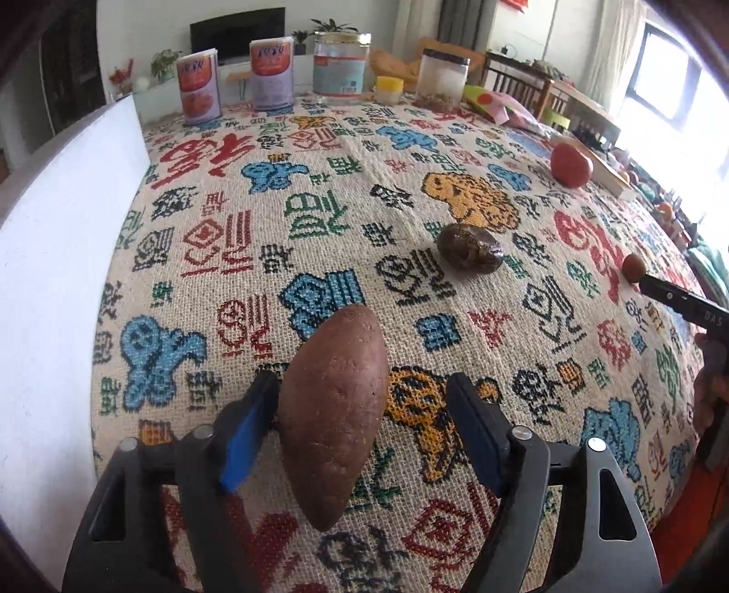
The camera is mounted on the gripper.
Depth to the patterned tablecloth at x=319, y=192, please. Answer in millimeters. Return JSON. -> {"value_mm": 210}
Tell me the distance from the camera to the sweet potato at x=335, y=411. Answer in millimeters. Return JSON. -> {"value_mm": 86}
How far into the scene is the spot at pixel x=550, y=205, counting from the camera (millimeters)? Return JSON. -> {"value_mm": 244}
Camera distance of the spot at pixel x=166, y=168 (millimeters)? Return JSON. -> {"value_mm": 231}
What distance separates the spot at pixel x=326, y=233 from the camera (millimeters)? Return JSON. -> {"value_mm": 182}
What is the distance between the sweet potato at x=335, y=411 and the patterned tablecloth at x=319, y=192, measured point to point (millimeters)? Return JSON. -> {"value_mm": 176}
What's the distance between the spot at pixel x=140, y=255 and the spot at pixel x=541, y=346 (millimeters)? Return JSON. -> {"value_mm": 280}
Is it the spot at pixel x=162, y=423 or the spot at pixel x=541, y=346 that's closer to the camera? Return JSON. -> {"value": "spot at pixel x=162, y=423"}
